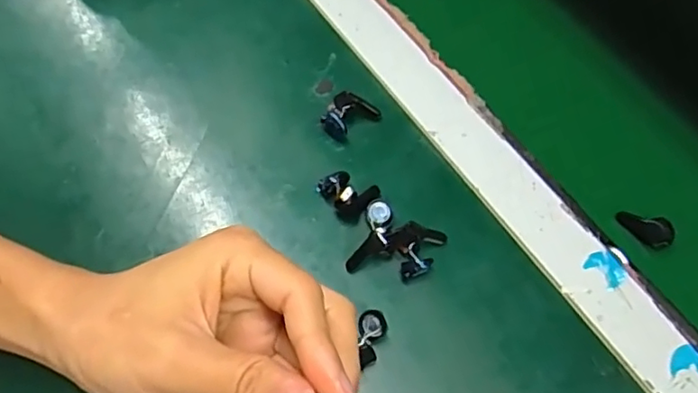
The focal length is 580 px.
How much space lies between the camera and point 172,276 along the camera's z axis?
231 millimetres

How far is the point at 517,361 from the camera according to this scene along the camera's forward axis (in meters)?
0.308

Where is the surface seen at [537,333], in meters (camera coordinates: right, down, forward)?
(0.102, 0.074, 0.315)

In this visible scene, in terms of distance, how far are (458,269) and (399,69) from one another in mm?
146

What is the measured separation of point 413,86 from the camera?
38.9 cm

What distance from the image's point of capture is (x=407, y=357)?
0.311 metres

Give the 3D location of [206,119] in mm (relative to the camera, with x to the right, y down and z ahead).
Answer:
(-90, -49, 369)

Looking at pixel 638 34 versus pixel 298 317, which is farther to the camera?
pixel 638 34

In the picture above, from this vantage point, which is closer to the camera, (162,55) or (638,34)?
(162,55)

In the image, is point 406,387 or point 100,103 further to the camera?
point 100,103

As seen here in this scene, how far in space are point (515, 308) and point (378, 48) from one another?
0.650 ft

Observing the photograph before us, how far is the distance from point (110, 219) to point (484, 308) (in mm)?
218

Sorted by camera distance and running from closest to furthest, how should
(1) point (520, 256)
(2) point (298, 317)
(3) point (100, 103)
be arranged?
(2) point (298, 317) < (1) point (520, 256) < (3) point (100, 103)

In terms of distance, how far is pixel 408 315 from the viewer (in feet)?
1.054

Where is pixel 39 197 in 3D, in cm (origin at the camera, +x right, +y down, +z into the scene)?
(-18.3, 0.1, 34.3)

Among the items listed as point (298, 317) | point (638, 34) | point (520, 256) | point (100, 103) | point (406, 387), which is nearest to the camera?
point (298, 317)

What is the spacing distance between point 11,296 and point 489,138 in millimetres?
275

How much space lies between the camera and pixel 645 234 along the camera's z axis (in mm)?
338

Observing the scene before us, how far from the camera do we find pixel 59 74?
0.378m

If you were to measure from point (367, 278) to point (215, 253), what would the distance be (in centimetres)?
11.8

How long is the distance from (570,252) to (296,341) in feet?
0.649

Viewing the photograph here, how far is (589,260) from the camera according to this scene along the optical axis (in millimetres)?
337

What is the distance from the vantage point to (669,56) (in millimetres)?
2087
